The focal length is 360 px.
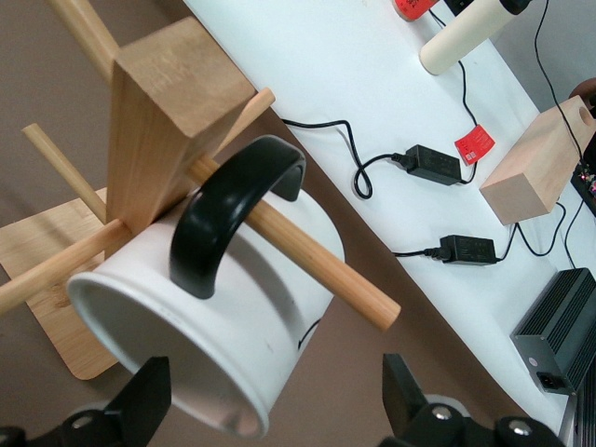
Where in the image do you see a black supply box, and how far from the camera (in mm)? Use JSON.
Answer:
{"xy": [559, 326], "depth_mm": 640}

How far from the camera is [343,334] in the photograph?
479 millimetres

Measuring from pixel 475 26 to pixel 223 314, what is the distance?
0.744 meters

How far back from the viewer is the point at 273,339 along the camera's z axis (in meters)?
0.126

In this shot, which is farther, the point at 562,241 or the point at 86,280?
the point at 562,241

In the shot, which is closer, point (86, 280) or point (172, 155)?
point (172, 155)

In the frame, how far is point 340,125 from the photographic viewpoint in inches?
23.02

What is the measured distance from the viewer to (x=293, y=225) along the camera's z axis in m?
0.109

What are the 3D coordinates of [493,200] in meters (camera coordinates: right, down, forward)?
(0.383, -0.053, 0.716)

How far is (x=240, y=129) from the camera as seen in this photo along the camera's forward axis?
0.199 m

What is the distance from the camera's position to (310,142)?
21.57 inches

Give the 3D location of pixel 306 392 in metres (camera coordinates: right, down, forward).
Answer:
(0.007, 0.200, 0.435)

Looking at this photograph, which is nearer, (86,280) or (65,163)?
(86,280)

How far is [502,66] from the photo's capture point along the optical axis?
903 millimetres

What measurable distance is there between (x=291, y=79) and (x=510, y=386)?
25.12 inches

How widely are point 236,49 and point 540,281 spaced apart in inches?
28.96

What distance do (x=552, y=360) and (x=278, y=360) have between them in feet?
2.242

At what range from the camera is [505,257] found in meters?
0.703
